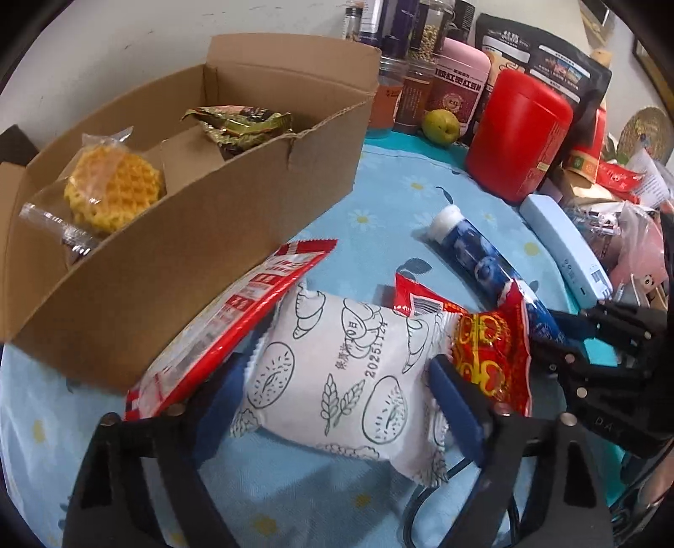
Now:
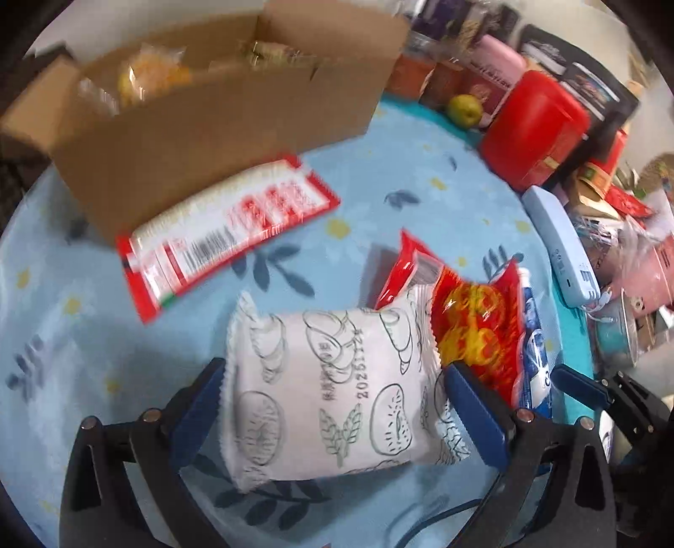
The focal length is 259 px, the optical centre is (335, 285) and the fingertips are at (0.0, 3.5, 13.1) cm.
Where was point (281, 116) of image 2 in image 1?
[262, 209]
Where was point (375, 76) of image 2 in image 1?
[354, 129]
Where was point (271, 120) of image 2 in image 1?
[252, 218]
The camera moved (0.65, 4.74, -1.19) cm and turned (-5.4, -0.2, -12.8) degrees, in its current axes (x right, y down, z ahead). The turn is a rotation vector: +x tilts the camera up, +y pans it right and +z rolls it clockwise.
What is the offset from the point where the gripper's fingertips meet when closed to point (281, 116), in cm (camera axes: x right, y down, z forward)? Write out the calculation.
Same point in image 1: (262, 209)
Lens distortion: too large to triangulate
Estimated depth ≈ 13.0 cm
Right of the camera ≈ -3.3 cm
Down from the camera ≈ -10.2 cm
From the fingertips = (right, down, depth) − fingertips = (-3.3, -10.2, 13.0) − (0.0, 3.5, 13.1) = (-3.3, -13.7, -0.1) cm
Would closing now pinch that exact spot? no
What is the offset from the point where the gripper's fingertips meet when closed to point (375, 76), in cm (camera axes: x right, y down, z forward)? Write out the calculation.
Same point in image 1: (354, 129)
Lens distortion: too large to triangulate
Estimated depth ≈ 14.4 cm
Right of the camera ≈ 2.9 cm
Down from the camera ≈ -15.5 cm
From the fingertips = (right, down, depth) − fingertips = (2.9, -15.5, 14.4) − (0.0, 3.5, 13.1) = (2.9, -19.0, 1.3) cm
Would closing now pinch that exact spot? no
